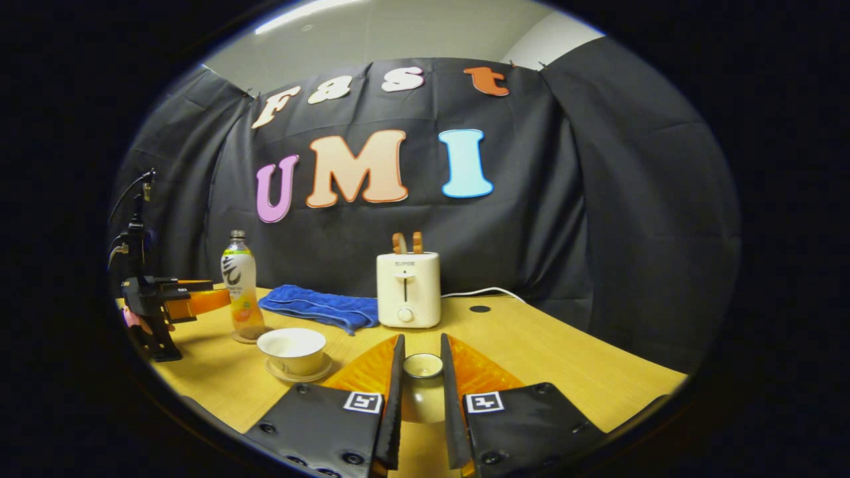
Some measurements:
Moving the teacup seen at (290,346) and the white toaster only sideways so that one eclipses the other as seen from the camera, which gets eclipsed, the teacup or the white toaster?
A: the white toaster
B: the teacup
A

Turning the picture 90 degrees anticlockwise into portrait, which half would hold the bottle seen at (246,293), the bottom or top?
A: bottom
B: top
A

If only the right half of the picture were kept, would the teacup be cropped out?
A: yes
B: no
A

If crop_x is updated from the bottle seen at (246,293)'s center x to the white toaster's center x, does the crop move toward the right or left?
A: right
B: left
A

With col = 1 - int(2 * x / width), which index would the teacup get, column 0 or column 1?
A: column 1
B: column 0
A

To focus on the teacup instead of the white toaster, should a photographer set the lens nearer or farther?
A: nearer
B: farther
A

